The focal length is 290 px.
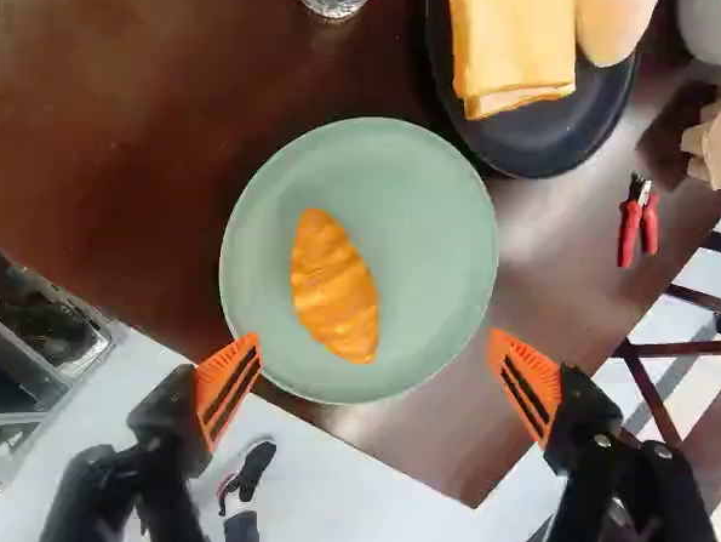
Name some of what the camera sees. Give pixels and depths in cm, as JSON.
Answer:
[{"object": "green plate", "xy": [430, 261], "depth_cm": 28.0}, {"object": "red-handled pliers", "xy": [630, 230], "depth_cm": 35.6}, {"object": "croissant", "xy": [336, 286], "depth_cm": 22.0}, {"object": "sliced bread", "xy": [515, 38], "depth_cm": 21.2}, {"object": "bun", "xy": [612, 12], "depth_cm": 22.2}, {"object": "dark plate", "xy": [545, 146], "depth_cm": 28.7}]

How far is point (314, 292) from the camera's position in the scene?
0.22 meters

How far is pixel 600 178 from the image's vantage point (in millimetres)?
329

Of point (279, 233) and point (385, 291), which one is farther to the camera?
point (385, 291)

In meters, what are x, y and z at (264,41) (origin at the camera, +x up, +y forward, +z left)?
(0.156, 0.202, 0.065)

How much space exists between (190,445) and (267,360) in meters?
0.14

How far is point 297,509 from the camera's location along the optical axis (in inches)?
51.16

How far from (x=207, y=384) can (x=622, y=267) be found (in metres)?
0.50

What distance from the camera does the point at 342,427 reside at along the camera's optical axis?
30.8 centimetres

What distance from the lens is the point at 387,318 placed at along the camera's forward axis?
282 mm

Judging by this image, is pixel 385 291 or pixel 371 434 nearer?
pixel 385 291

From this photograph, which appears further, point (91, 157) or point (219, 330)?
point (219, 330)

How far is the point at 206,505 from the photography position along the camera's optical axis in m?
1.16

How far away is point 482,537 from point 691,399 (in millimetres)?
1844

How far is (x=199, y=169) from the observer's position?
210 mm

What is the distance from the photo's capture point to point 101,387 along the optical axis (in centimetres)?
91.9

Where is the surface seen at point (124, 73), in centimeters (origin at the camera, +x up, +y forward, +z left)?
(12.3, 18.5, 14.7)

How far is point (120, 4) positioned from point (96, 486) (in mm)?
251
